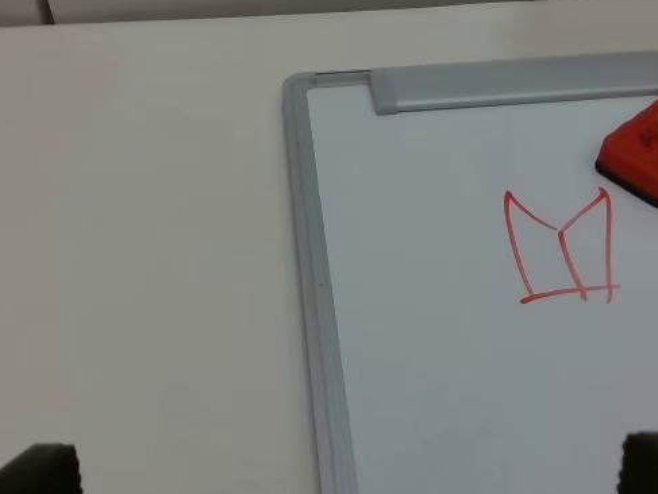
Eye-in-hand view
### Looking from the camera, how much further away is point (411, 27) than point (91, 344)?
Something like 20.7 centimetres.

### Using depth, how far is point (603, 415) from point (97, 439)?
Roughly 25.1 centimetres in a straight line.

### I'd like the distance from the camera to point (97, 439).
40.0 centimetres from the camera.

### closer to camera: point (603, 415) or point (535, 45)?
Point (603, 415) is closer to the camera.

### Find the distance between point (472, 358) and the camera.
Point (472, 358) sits about 43.6 centimetres away.

### What depth does the camera see point (315, 447) at?
Estimated at 39.9 centimetres.

### In the actual world, point (411, 27) is how far from point (472, 358)?
I'd say 31.2 centimetres.

